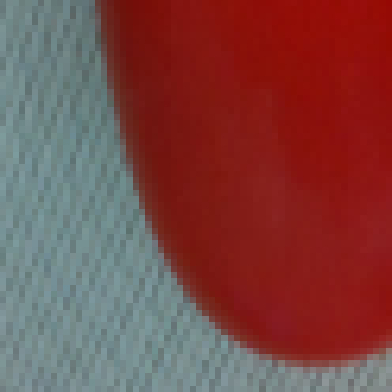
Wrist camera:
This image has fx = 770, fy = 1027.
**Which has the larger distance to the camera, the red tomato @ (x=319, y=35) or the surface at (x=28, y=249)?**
The surface at (x=28, y=249)

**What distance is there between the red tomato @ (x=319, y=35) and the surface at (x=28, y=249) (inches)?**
3.0in

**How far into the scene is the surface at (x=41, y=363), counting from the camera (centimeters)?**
15.1cm

